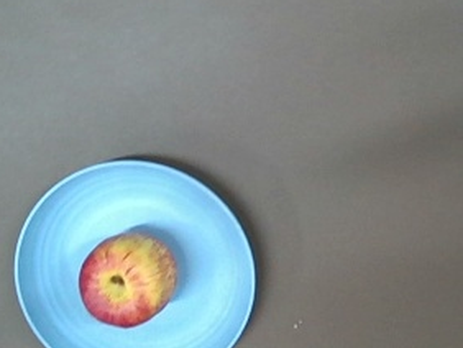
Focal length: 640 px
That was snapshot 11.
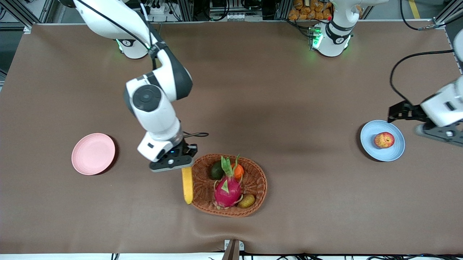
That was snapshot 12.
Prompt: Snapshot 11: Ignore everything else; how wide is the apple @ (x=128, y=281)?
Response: 7.7 cm.

